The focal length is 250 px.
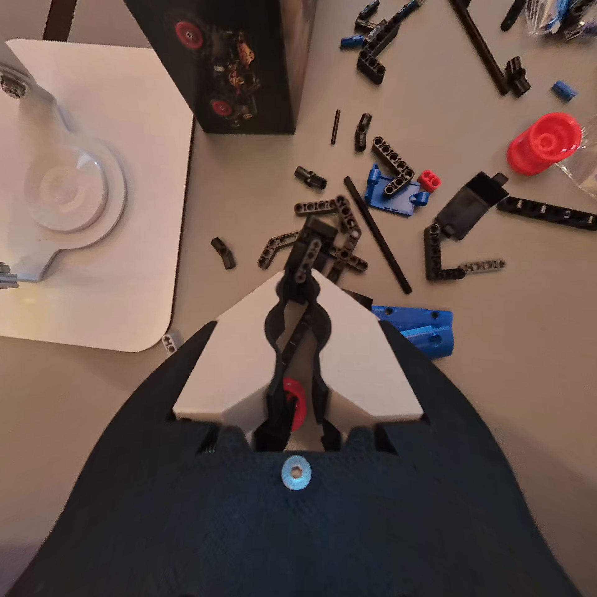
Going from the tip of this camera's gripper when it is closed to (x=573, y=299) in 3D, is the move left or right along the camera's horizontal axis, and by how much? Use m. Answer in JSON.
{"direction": "right", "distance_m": 0.195}

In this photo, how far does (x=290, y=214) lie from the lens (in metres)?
0.187

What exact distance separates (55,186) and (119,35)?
12.7cm

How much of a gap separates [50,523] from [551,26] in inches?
20.21

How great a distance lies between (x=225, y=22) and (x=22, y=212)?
19.9 centimetres

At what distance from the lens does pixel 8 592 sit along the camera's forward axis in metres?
0.039

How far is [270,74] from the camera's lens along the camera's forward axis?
0.448 ft

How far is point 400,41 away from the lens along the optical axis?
0.184 metres

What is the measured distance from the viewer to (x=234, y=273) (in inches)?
7.44

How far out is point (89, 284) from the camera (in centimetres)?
18.9

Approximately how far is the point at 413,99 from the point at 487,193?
87mm

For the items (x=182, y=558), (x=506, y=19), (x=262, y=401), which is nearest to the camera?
(x=182, y=558)

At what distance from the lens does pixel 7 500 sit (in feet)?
0.639

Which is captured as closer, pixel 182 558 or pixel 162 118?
pixel 182 558

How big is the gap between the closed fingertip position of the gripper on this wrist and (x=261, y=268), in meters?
0.046

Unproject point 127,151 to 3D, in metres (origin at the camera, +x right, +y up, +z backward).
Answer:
(-0.128, 0.111, -0.188)

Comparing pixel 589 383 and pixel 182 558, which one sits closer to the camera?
pixel 182 558

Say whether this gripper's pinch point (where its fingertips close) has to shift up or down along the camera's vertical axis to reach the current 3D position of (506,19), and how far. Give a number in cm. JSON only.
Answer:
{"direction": "up", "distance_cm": 18.0}

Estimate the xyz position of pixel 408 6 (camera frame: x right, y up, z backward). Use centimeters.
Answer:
(7.8, 20.7, -17.7)

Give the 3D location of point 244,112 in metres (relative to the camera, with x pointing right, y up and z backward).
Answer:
(-0.036, 0.124, -0.166)

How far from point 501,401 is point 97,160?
342 millimetres

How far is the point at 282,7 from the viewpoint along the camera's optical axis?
0.106 meters

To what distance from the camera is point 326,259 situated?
0.176 metres

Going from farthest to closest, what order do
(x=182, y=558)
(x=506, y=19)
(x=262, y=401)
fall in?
(x=506, y=19)
(x=262, y=401)
(x=182, y=558)

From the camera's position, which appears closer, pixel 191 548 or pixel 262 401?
pixel 191 548

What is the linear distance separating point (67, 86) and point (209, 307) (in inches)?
7.86

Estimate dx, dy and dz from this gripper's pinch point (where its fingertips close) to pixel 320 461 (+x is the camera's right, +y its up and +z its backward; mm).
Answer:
(4, -48, 101)
